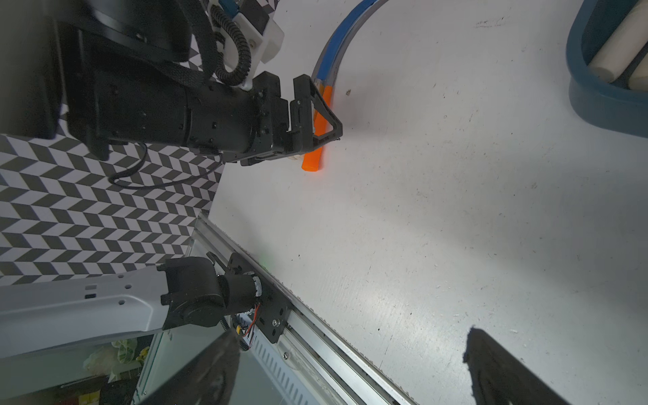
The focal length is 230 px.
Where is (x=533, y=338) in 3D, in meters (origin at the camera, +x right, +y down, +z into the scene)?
(0.185, 0.112, 0.208)

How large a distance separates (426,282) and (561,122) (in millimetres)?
199

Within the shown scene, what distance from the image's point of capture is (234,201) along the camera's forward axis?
20.05 inches

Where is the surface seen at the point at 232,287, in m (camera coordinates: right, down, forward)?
(-0.157, 0.120, 0.362)

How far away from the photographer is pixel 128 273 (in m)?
0.28

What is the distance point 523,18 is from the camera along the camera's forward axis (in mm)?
249

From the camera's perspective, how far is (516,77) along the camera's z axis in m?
0.24

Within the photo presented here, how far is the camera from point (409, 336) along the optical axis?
0.27m

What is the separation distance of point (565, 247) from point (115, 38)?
36.6 centimetres

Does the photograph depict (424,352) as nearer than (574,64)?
No

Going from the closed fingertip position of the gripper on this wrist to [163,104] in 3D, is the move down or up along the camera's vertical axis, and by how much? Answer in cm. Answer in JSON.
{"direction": "up", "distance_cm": 11.9}

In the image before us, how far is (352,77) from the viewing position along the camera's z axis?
363mm

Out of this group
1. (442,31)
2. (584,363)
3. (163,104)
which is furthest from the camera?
(442,31)

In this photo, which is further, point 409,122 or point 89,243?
point 89,243

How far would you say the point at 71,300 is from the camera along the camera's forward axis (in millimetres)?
233

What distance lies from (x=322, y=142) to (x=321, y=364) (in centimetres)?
28.5

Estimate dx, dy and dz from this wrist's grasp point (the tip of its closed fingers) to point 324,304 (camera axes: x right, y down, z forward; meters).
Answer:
(-0.015, 0.083, 0.242)

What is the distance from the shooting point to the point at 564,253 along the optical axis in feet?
0.67

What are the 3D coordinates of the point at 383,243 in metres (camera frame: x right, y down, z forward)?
(0.069, 0.044, 0.300)

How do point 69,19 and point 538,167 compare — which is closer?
point 69,19

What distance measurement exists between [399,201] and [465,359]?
0.564 ft

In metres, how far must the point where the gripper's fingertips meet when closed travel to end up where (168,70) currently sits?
0.19

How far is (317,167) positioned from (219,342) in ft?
1.00

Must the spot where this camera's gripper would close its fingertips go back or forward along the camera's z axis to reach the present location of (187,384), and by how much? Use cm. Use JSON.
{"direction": "back", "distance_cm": 2.5}

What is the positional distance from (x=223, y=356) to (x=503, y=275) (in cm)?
25.4

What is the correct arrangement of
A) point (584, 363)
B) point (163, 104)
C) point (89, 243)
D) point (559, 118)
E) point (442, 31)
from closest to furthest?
point (163, 104), point (584, 363), point (559, 118), point (442, 31), point (89, 243)

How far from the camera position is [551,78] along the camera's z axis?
0.746ft
